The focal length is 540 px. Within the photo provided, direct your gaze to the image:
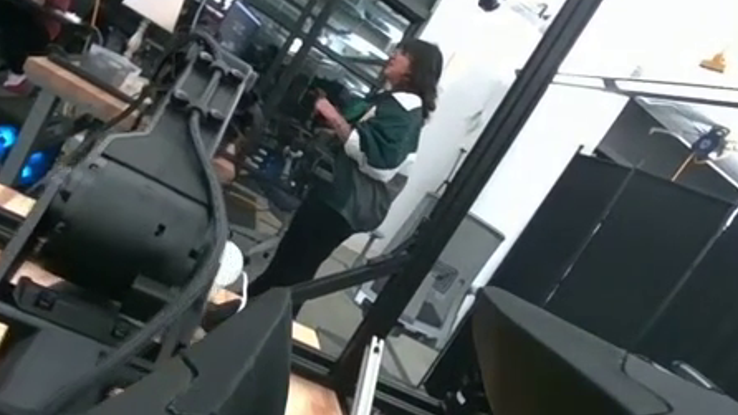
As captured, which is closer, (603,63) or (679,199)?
(679,199)

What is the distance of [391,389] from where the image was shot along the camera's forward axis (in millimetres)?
865

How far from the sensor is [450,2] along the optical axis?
165.67 inches

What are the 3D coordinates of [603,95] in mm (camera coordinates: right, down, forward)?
(1616, -778, 3812)

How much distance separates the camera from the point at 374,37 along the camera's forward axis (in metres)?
4.362

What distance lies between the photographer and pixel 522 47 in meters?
4.285

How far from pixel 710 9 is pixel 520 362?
3596 millimetres

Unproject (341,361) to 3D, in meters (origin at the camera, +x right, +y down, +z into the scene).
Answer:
(-0.042, 0.231, 0.799)

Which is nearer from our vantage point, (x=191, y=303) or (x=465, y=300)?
(x=191, y=303)

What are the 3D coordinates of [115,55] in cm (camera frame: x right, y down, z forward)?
(-102.5, -61.4, 211.4)

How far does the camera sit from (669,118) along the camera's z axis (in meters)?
4.509

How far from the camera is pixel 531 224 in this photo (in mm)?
3016

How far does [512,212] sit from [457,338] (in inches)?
44.11

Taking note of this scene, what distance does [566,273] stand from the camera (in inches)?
102.59

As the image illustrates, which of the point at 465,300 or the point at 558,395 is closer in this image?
the point at 558,395

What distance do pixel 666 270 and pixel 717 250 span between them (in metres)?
0.197

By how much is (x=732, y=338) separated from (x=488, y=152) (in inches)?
63.38

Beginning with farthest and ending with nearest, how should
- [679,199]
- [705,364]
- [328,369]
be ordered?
[679,199]
[705,364]
[328,369]

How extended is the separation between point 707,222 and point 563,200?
812 millimetres

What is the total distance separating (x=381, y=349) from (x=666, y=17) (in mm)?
3231

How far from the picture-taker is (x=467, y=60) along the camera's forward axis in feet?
13.802

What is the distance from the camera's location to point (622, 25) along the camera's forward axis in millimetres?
3452

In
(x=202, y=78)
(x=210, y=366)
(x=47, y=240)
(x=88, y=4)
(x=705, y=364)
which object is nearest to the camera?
(x=210, y=366)
